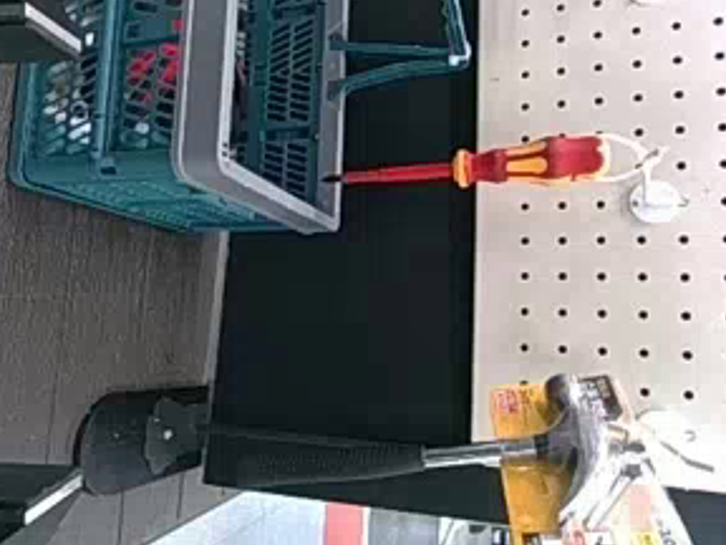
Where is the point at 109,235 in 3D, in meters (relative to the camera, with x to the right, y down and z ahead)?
(-0.239, -0.035, 0.508)

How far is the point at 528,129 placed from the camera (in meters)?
0.552

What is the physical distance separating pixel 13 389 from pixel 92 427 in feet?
0.285

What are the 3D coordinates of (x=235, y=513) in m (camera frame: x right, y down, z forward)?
(-0.407, 0.767, 1.742)

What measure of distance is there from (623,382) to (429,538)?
99.25 inches

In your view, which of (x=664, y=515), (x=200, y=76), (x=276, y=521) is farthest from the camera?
(x=276, y=521)

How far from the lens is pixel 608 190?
525mm

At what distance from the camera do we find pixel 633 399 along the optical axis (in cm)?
50.1

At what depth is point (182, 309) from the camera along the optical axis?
0.619m

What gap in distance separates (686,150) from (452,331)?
0.279 metres

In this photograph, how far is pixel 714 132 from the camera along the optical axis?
50.3 centimetres

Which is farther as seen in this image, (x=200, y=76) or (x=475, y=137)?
(x=475, y=137)

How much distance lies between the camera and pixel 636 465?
0.397 meters

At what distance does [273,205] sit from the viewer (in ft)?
1.335

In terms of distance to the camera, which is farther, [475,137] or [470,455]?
[475,137]

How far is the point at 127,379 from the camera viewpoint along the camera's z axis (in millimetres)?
537

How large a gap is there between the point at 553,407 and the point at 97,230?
0.424 meters
